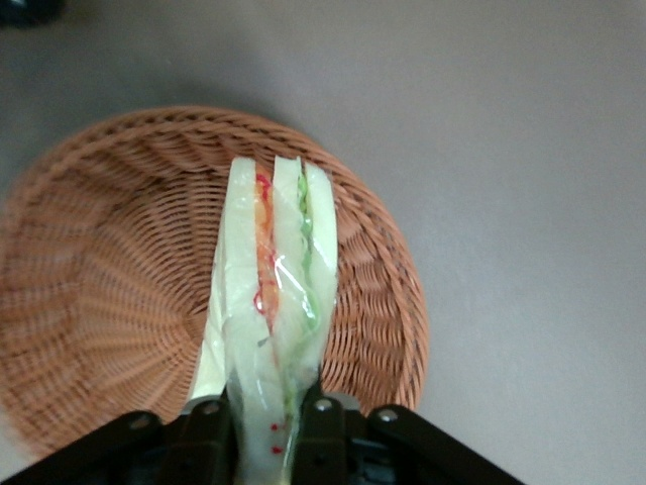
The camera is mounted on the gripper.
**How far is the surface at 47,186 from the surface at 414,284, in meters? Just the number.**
0.235

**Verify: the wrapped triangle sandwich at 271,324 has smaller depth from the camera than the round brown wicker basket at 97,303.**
yes

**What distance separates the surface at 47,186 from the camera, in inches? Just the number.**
9.4

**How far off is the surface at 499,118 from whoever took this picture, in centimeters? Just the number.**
27.9

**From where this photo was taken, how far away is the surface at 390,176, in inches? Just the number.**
11.3

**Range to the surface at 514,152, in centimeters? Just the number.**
28.3

